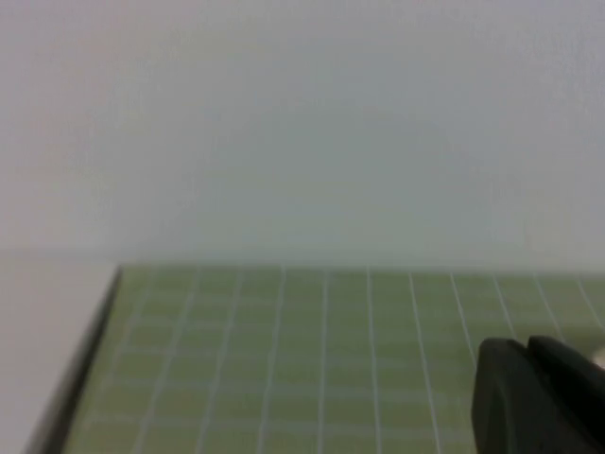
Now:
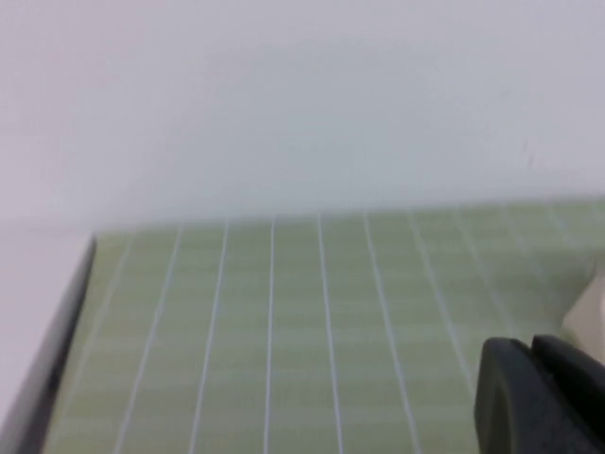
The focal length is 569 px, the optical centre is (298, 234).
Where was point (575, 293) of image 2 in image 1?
hidden
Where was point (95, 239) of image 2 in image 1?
[120, 270]
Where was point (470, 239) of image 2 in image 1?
[460, 306]
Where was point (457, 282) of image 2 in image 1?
[444, 349]
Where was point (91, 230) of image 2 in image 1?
[116, 263]
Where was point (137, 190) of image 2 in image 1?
[162, 228]
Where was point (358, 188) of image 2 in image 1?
[364, 244]
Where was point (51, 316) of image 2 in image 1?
[79, 348]
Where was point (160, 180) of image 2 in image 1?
[184, 221]
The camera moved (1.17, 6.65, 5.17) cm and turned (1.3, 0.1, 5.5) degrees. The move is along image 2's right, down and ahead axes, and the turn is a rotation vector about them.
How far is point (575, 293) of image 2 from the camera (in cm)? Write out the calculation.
Same point in image 1: hidden, so can't triangulate
Depth ≈ 46.8 cm
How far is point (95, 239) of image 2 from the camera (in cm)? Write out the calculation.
Same point in image 1: (120, 270)
Lens distortion: small
With the camera's turn undone = (120, 270) rotated by (-1.3, -0.1, -5.5) degrees = (123, 300)
Parallax in y = 300 − 239 = 61 px
Pixels from centre = 300 − 234 = 66 px
Depth = (focal length × move down − pixels from centre × move ahead) / parallax = (569 × 6.65 − 66 × 5.17) / 61 = (3783.85 − 341.22) / 61 = 3442.63 / 61 = 56.4 cm
